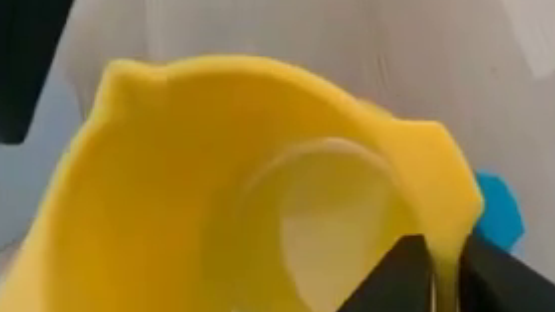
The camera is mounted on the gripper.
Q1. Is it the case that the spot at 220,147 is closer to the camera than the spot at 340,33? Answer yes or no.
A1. Yes.

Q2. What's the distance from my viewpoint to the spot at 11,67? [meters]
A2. 0.151

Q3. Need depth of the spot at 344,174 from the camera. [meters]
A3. 0.136

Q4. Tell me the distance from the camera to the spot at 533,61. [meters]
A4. 0.211

